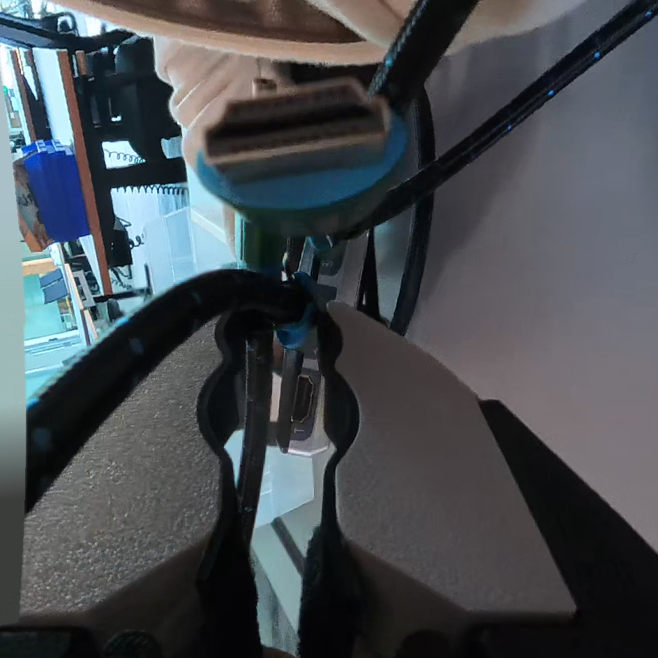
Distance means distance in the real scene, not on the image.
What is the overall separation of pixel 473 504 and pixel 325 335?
0.047 m

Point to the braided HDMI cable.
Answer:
[121, 351]

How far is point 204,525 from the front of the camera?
0.232 ft

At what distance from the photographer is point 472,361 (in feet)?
1.028

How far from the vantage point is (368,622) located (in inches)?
2.79

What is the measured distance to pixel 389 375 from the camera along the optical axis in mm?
100

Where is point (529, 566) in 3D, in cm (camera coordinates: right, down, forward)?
(2.4, 2.9, 6.9)

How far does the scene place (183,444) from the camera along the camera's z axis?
8.3 centimetres

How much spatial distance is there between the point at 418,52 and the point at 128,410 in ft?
0.251

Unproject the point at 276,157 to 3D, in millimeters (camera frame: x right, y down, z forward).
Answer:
(-8, -24, 78)

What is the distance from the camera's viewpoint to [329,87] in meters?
0.082

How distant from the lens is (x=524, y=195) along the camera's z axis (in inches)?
10.16

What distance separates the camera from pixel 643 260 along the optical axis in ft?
0.707
